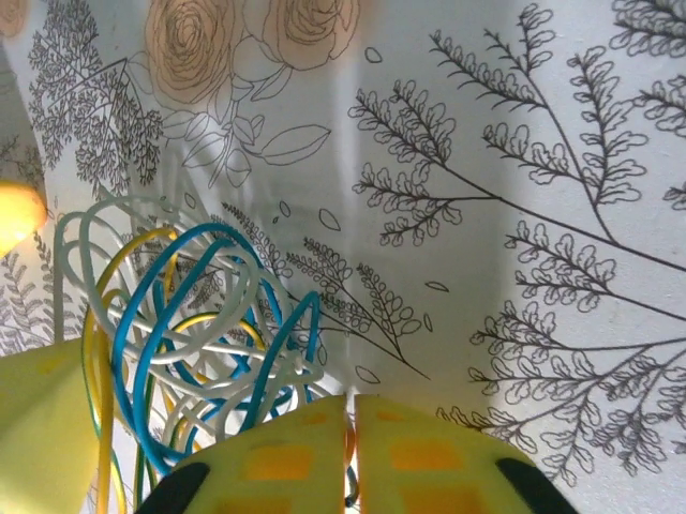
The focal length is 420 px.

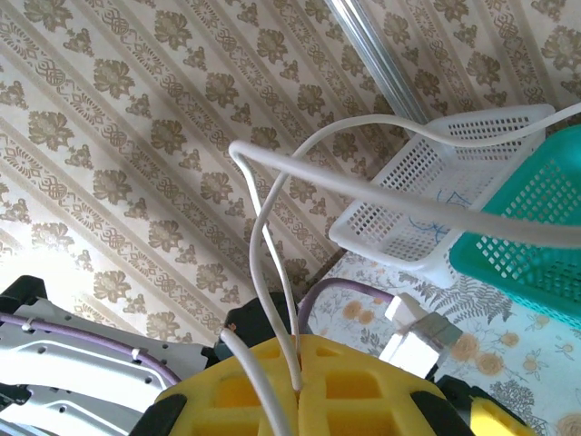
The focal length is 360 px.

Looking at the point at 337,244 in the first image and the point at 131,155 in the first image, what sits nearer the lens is the point at 337,244 in the first image.
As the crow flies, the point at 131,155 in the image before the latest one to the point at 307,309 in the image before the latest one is 81 millimetres.
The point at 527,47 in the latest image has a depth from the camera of 554 millimetres.
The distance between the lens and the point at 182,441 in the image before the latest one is 119 millimetres.
